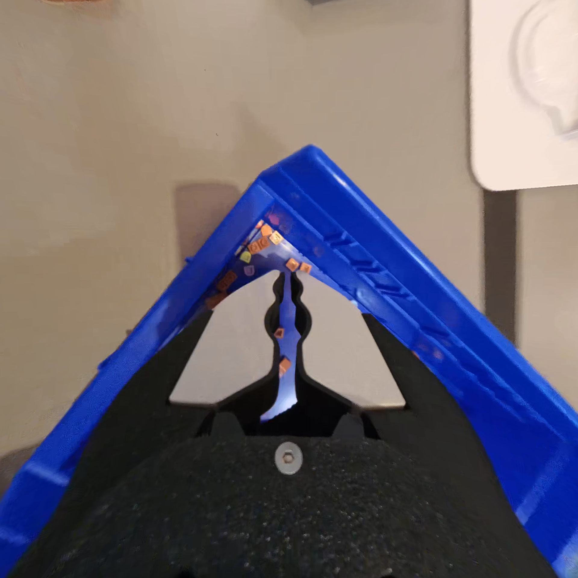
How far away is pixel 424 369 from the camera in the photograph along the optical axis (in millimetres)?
74

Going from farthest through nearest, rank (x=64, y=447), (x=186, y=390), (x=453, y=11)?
(x=453, y=11)
(x=64, y=447)
(x=186, y=390)

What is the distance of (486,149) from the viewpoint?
22.1 centimetres

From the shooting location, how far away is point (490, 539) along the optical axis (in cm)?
4.1

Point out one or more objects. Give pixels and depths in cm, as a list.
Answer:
- blue bin [369,247]: 12.1 cm

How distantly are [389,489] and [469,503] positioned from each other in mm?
17

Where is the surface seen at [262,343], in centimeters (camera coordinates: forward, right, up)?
(8.2, -0.9, -1.8)

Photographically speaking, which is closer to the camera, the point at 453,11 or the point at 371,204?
the point at 371,204

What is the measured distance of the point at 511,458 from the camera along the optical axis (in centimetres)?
19.3

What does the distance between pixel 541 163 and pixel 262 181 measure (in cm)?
28.5

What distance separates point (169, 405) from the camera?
0.062 m

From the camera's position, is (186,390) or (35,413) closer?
(186,390)

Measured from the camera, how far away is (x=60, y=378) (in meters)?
0.171

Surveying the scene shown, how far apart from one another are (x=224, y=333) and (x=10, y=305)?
177mm

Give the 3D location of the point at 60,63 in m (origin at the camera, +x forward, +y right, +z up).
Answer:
(0.150, -0.142, 0.140)

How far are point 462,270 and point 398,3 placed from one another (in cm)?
22.8

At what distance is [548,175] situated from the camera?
238 mm

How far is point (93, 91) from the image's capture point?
6.12 inches
